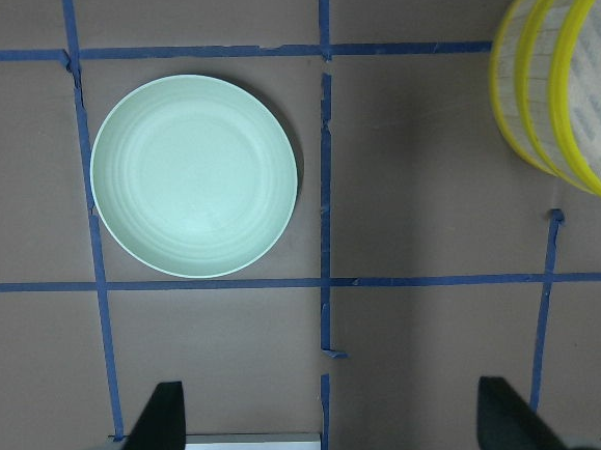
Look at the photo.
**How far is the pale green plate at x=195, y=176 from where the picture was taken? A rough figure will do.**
roughly 49 centimeters

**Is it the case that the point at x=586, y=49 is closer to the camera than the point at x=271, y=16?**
yes

